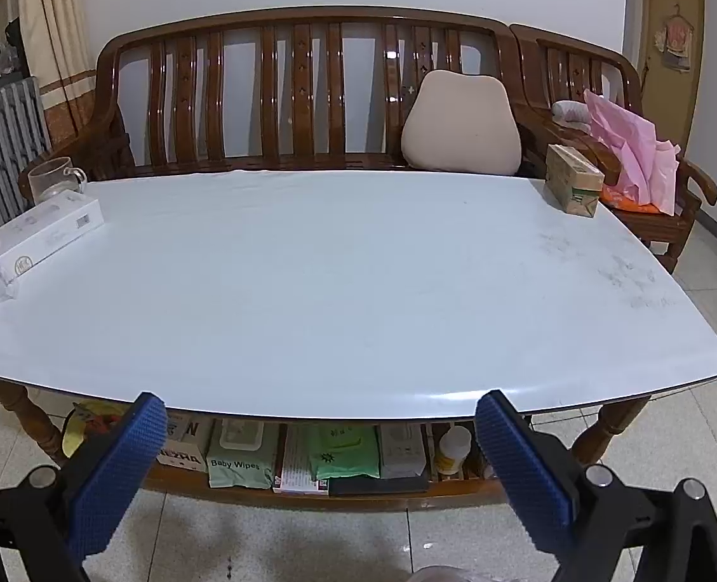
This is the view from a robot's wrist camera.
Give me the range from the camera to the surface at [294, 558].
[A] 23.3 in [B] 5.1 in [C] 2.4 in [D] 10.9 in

[A] 23.3 in

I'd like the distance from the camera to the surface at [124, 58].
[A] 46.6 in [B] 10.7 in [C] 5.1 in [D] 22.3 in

[A] 46.6 in

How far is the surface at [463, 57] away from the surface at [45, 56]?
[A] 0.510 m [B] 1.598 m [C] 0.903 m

[B] 1.598 m

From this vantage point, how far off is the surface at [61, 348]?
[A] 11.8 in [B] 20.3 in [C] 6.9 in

[A] 11.8 in

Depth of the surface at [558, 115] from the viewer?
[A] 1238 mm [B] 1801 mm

[A] 1238 mm

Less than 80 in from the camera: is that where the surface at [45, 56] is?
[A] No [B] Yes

[B] Yes

